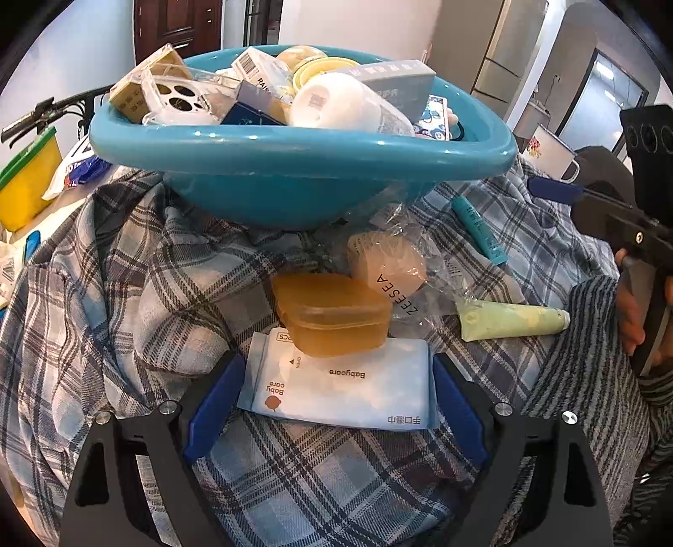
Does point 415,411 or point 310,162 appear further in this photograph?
point 415,411

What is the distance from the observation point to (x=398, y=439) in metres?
0.11

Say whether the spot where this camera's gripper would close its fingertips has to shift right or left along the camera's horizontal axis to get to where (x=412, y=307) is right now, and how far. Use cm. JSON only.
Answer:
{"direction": "right", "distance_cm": 4.2}

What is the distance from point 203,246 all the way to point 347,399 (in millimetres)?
113

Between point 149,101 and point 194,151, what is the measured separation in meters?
0.07

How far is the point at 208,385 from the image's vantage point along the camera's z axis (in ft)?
0.27

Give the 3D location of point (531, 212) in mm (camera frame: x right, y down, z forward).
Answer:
(218, -80, 220)

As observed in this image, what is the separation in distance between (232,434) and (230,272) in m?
0.08

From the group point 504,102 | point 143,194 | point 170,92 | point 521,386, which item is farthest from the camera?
point 504,102

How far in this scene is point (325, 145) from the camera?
6.8 cm

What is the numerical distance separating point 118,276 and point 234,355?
11.2cm

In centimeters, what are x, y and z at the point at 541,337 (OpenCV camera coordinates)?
(16.2, 4.2, 15.4)

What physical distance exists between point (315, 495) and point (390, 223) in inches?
5.41

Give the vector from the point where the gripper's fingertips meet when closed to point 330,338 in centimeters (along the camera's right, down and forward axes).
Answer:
(-0.2, -1.2, -2.3)

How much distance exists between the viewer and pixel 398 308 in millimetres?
134

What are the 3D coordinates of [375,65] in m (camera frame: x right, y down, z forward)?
(0.021, -0.119, 0.103)

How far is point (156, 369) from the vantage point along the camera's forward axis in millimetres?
88

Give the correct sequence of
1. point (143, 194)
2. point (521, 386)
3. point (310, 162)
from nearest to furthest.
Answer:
1. point (310, 162)
2. point (521, 386)
3. point (143, 194)

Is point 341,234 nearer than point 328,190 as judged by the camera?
No

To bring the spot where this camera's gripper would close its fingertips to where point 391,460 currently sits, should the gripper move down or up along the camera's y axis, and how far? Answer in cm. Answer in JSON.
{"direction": "down", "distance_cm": 5.3}

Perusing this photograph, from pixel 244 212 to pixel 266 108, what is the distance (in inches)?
2.34

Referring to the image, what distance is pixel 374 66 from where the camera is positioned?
10.3 centimetres

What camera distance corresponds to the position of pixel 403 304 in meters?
0.13

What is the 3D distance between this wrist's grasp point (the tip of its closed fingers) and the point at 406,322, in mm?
48

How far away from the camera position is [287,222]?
14.7 centimetres

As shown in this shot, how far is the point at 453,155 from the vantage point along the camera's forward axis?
0.261 feet

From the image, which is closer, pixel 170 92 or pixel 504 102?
pixel 170 92
